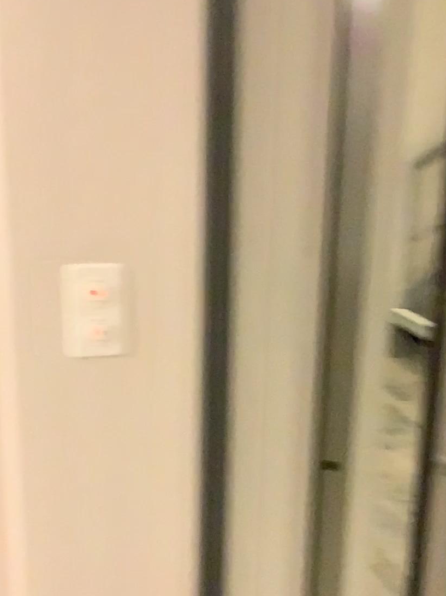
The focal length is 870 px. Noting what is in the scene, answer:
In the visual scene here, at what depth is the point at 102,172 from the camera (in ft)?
4.27

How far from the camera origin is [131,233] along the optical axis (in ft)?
4.38

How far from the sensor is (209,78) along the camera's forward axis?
1.27 metres

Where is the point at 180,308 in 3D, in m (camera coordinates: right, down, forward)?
(-0.07, 0.02, 1.39)

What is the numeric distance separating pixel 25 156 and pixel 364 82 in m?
0.68

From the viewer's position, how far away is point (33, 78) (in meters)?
1.28

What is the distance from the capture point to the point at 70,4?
4.07 ft

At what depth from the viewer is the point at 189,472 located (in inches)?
57.5

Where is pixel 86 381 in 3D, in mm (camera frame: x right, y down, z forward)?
(-211, 131, 1367)

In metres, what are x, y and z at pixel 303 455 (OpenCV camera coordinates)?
(0.14, 0.27, 1.46)

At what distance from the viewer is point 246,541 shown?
1400 millimetres

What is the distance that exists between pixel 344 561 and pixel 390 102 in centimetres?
51

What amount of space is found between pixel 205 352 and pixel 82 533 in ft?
1.26

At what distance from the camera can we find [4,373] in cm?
132

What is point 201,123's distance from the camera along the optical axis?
128 cm
